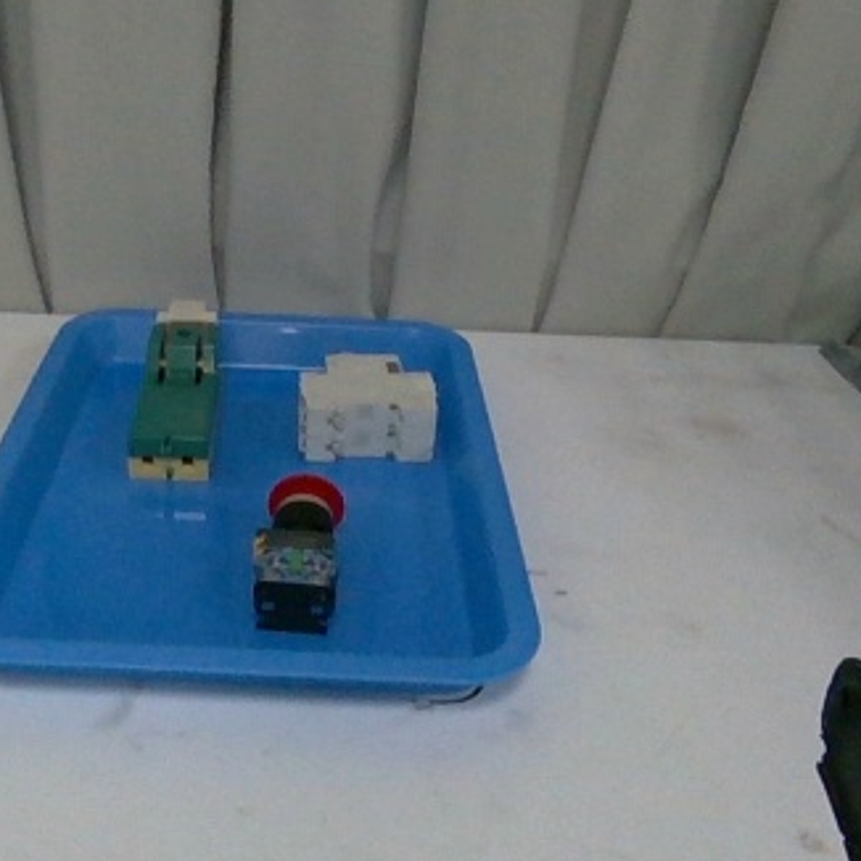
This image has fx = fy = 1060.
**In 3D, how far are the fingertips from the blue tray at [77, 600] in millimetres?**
415

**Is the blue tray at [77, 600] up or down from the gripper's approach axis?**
down

